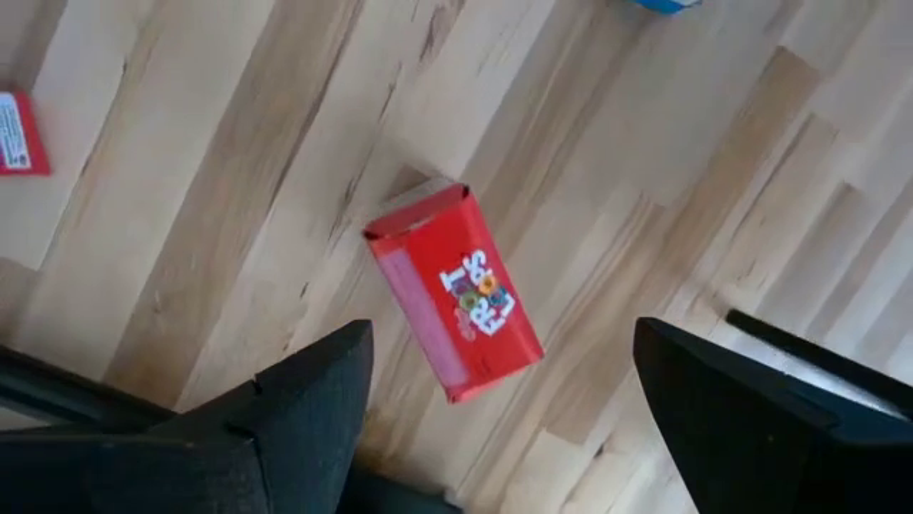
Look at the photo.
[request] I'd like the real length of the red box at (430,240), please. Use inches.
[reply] Roughly 2.7 in
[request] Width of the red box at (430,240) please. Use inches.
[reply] Roughly 1.5 in
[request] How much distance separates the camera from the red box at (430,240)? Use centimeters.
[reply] Roughly 15.5 cm
